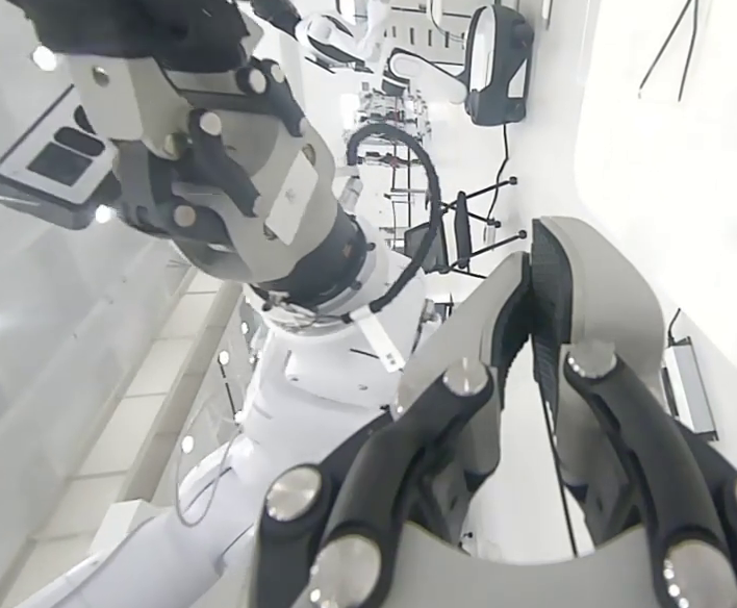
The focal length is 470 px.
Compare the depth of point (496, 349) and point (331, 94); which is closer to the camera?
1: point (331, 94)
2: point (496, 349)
2
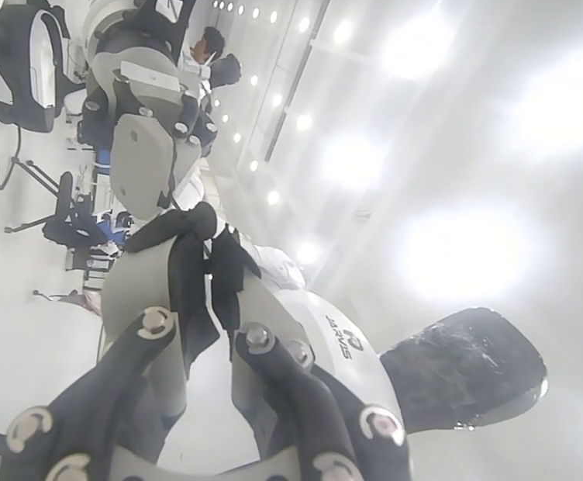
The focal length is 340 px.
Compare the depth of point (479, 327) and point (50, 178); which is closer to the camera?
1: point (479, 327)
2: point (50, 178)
1
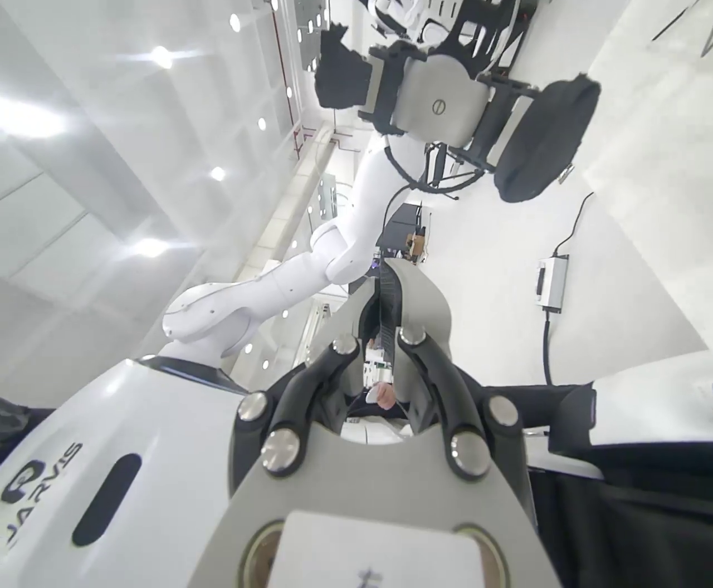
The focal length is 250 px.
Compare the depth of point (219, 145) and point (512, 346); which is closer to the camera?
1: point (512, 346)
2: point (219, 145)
1
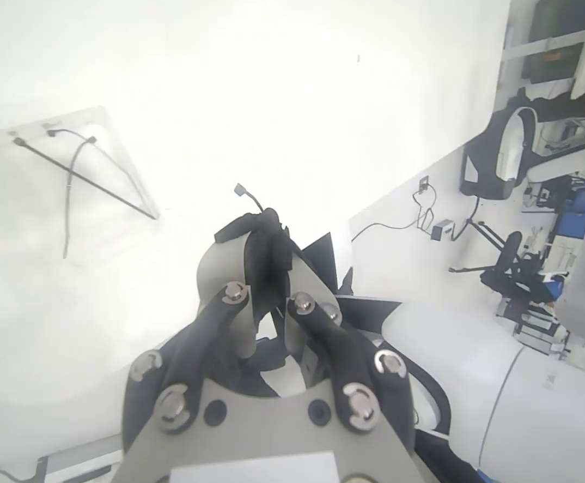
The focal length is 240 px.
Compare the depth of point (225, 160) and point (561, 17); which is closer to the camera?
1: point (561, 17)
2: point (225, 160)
2
